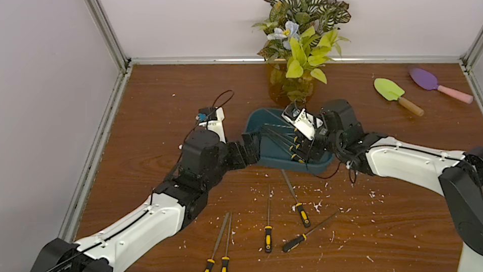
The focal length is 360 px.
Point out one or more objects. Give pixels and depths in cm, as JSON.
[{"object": "amber glass vase", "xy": [293, 91], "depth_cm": 111.4}, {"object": "purple trowel pink handle", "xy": [420, 76], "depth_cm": 118.9}, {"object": "artificial plant bouquet", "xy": [302, 23], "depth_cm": 105.8}, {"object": "green trowel wooden handle", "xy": [388, 88], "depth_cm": 116.6}, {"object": "teal plastic storage box", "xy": [275, 136], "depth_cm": 104.2}]
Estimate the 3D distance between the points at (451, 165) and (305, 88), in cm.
60.7
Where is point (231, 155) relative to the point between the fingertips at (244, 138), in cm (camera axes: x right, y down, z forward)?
-1.7, 2.5, -9.8
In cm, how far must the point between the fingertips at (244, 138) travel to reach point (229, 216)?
19.8
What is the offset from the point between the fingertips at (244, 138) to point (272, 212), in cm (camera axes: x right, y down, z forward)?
6.9, 18.5, 2.4
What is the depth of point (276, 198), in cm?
93.3
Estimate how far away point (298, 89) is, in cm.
110.0
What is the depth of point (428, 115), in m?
1.090
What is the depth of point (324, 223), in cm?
88.9
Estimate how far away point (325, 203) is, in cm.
92.2
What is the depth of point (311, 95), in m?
1.138
